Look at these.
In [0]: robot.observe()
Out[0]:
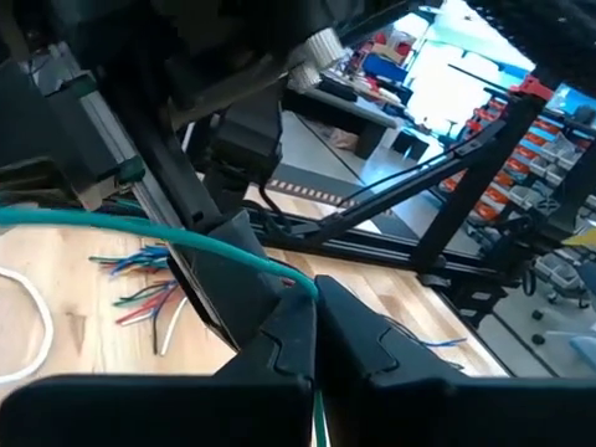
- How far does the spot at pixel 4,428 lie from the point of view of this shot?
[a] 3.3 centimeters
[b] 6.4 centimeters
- [a] 3.3 centimeters
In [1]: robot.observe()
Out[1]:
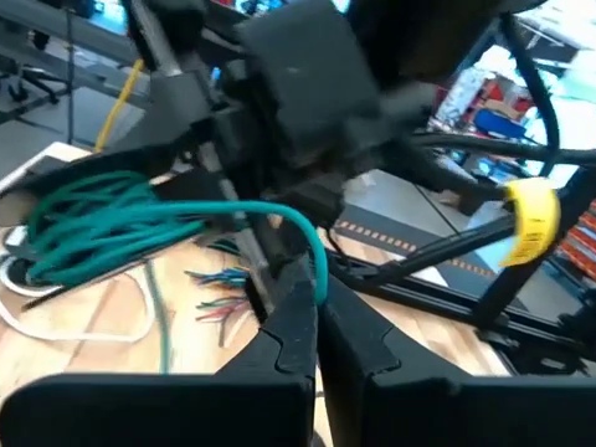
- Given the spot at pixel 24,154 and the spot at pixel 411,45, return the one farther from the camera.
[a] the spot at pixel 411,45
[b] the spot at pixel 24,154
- [b] the spot at pixel 24,154
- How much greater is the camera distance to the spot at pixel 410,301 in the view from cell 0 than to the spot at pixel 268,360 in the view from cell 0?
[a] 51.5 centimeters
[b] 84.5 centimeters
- [a] 51.5 centimeters
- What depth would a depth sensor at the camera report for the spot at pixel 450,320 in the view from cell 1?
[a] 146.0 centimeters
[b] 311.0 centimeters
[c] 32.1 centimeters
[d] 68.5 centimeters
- [d] 68.5 centimeters
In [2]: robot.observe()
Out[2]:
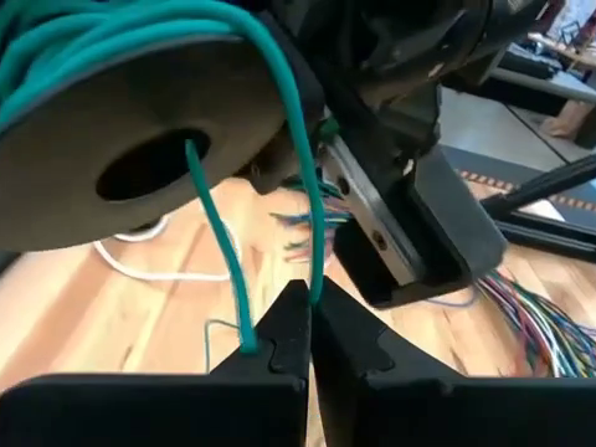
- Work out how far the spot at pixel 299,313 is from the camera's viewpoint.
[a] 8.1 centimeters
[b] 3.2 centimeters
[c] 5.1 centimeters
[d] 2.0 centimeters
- [a] 8.1 centimeters
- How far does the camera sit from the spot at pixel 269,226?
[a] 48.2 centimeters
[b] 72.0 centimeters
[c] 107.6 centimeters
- [a] 48.2 centimeters
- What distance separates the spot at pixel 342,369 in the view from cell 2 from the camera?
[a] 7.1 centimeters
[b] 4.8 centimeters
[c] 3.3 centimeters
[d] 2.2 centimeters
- [a] 7.1 centimeters
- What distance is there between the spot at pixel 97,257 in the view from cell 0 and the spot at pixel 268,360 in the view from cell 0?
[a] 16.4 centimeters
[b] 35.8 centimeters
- [b] 35.8 centimeters
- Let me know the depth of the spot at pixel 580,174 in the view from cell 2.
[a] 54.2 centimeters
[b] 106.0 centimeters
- [a] 54.2 centimeters
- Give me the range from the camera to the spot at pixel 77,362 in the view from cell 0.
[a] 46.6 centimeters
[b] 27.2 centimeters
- [b] 27.2 centimeters
